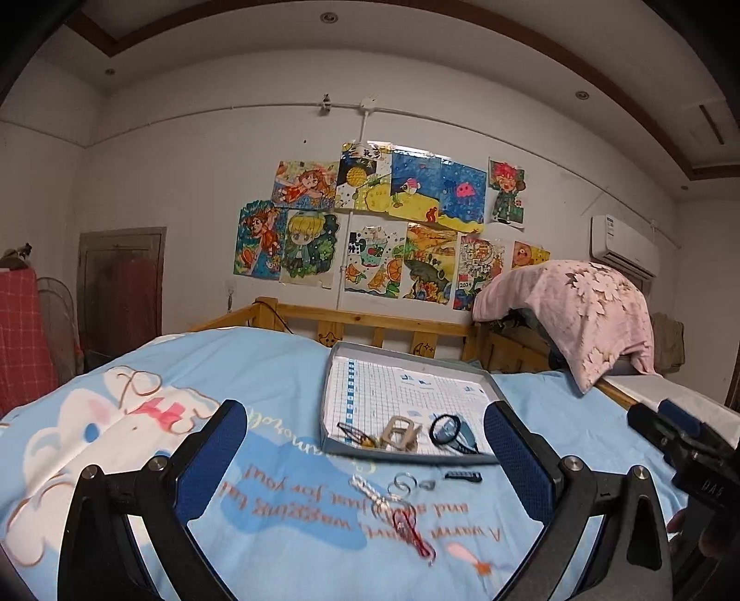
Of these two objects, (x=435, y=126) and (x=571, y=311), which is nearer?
(x=571, y=311)

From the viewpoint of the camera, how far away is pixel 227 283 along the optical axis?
1317 mm

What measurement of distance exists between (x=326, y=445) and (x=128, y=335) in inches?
69.76

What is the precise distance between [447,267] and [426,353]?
1.426 ft

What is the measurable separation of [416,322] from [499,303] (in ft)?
1.341

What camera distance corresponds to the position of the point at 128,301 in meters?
1.306

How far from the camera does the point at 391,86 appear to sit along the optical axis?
3.763ft

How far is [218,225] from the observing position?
125.9 cm

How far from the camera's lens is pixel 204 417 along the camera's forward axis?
0.305 m

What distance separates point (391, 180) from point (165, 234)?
126.2 cm

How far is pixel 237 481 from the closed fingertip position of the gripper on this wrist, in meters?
0.212

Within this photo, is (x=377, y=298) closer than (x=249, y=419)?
No

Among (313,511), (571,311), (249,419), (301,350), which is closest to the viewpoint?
(313,511)

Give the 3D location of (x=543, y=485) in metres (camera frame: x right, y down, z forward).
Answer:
(0.049, 0.046, 0.058)

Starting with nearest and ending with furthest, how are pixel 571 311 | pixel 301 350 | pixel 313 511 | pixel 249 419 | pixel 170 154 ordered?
1. pixel 313 511
2. pixel 249 419
3. pixel 301 350
4. pixel 571 311
5. pixel 170 154

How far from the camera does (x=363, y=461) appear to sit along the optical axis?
1.174ft

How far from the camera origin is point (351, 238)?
51.36 inches

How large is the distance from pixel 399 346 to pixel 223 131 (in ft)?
4.972

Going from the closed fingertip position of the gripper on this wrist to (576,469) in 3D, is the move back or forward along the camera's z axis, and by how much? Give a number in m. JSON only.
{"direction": "back", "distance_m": 0.074}

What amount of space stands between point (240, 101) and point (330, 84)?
51.5 cm

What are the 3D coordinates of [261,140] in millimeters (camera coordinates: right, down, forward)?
(-545, -945, 1183)

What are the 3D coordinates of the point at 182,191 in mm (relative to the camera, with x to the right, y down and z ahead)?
(-1011, -721, 1207)

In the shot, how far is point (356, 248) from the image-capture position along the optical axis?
1.315 m

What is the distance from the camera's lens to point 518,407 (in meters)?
0.541

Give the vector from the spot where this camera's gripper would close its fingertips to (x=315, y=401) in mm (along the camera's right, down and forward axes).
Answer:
(-81, 92, 309)

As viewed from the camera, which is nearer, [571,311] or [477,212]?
[571,311]

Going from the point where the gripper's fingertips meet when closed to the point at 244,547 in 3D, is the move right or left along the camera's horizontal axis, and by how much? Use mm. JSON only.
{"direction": "left", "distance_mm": 105}
